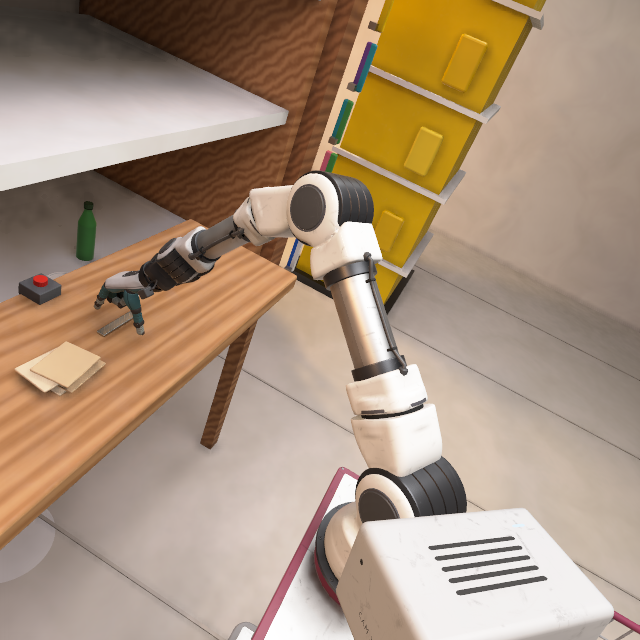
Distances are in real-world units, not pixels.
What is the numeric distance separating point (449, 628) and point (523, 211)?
14.809ft

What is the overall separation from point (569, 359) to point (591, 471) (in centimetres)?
111.5

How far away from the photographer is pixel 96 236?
192.4 centimetres

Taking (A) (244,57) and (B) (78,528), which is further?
(A) (244,57)

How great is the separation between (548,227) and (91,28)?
3755 mm

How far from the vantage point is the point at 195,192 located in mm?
2175

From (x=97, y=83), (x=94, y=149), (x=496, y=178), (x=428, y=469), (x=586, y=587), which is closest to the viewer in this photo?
(x=586, y=587)

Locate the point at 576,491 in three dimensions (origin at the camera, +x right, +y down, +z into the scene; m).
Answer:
(1.260, 0.843, 2.411)

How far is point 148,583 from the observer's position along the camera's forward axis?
1453mm

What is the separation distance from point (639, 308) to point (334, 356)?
3.193 m

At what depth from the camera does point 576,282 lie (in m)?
4.382

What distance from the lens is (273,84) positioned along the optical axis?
183.6cm

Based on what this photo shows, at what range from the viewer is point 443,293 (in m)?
3.658

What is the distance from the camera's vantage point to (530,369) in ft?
10.503

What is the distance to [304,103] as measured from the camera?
1.878m

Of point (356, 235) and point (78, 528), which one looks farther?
point (78, 528)

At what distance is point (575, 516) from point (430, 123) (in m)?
2.005

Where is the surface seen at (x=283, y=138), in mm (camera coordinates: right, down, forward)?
(-142, -708, 1913)

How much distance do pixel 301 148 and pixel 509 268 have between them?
10.347ft

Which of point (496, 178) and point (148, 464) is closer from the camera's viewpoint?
point (148, 464)

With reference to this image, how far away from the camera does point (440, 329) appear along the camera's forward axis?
10.562ft

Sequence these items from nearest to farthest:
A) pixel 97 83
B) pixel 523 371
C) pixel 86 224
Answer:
pixel 97 83, pixel 86 224, pixel 523 371

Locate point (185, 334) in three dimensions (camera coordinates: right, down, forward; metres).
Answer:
(-0.316, 0.034, 1.154)
